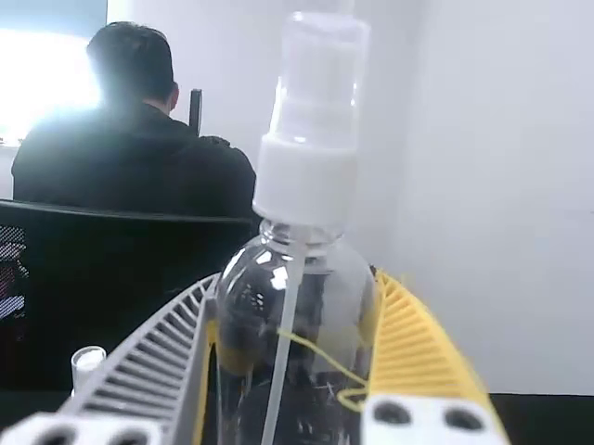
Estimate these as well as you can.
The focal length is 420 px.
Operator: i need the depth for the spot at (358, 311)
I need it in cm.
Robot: 10.7 centimeters.
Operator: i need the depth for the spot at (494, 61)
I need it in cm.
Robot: 111.5 centimeters.
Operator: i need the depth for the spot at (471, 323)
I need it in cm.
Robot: 113.2 centimeters.
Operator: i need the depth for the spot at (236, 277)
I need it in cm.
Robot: 11.1 centimeters.
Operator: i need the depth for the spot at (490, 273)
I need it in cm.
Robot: 108.0 centimeters.
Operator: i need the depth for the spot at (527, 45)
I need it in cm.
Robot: 102.5 centimeters.
